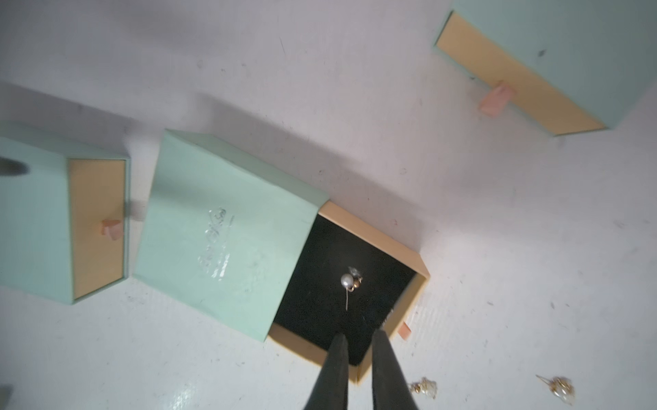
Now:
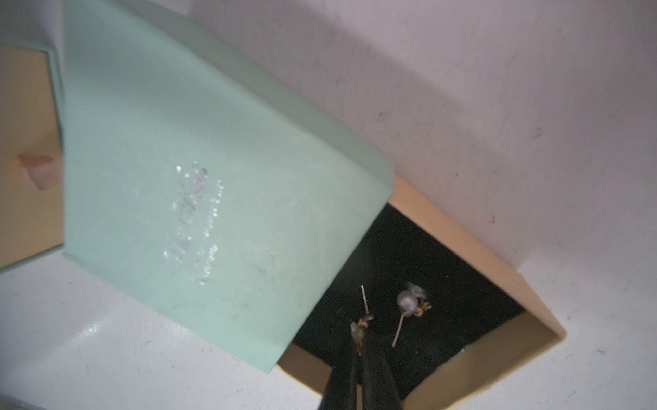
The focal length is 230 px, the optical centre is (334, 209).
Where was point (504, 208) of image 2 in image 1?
[400, 215]
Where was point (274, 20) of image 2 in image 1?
[257, 131]
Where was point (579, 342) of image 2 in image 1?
[474, 298]
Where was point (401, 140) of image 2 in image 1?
[333, 184]
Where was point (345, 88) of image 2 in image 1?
[299, 160]
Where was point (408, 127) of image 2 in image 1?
[336, 177]
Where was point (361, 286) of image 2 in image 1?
[324, 278]
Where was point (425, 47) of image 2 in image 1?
[336, 136]
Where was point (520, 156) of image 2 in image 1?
[399, 185]
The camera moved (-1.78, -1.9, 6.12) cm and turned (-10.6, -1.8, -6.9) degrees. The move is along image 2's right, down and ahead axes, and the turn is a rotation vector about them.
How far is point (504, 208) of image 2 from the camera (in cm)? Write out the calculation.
In image 1: (400, 215)
Lens distortion: small
With the camera's turn undone = (400, 215) rotated by (10.6, 1.8, 6.9) degrees = (410, 181)
Shift in x = 410 - 504 = -94 px
Pixels from centre = 410 - 334 = 76 px
Depth = (focal length * move right - pixels from centre * move ahead) / shift = (230 * (-1.78) - 76 * 6.12) / (-94) = (-409.4 - 465.12) / (-94) = -874.52 / (-94) = 9.3 cm
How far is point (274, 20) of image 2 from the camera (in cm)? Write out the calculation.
In image 1: (257, 131)
Lens distortion: small, but non-square pixels can throw off triangulation
Depth by eye ≈ 8.1 cm
